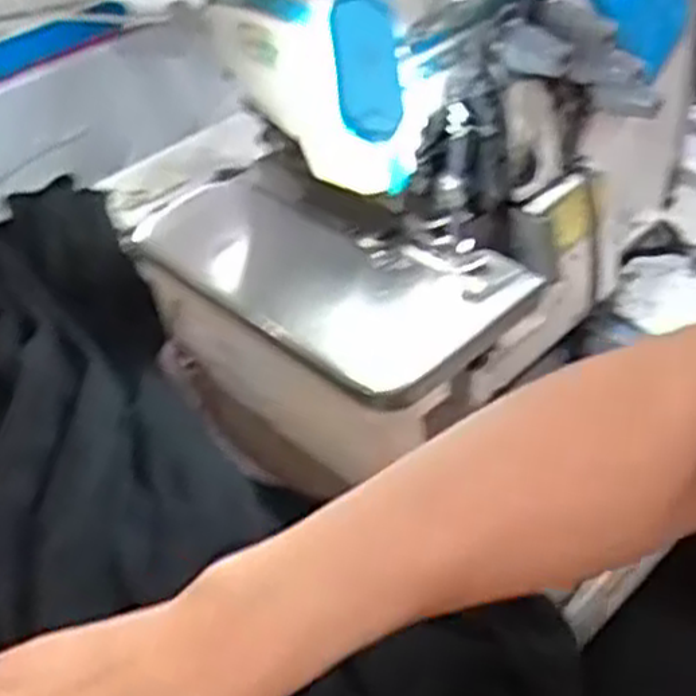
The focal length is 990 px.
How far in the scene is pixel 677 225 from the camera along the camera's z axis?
684mm

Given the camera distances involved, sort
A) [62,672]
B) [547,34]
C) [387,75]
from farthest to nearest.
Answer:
[547,34] → [387,75] → [62,672]

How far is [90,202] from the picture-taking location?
78.3 centimetres

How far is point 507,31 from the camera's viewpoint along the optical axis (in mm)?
479

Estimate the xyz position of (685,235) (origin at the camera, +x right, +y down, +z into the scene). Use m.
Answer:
(0.235, -0.078, 0.672)

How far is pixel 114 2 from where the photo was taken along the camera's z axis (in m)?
1.07

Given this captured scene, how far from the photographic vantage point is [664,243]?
671 mm

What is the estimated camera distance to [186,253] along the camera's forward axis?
53.7cm

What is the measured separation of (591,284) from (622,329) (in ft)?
0.12

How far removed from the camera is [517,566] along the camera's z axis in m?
0.35

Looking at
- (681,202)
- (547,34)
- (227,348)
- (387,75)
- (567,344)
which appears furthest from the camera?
(681,202)

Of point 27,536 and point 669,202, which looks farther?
point 669,202

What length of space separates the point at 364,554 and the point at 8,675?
0.415ft

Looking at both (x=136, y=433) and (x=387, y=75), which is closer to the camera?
(x=387, y=75)

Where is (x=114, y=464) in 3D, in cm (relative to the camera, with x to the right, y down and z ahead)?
(-11.6, 5.8, 50.5)

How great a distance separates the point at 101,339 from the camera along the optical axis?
600 millimetres

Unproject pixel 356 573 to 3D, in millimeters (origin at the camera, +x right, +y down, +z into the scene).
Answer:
(3, 76, 338)

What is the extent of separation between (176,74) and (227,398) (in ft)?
1.92

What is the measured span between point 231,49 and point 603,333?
283 mm

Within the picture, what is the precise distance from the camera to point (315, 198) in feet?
1.85

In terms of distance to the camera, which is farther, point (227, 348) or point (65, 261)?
point (65, 261)

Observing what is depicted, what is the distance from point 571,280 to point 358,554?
296 mm

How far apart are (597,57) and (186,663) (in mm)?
355
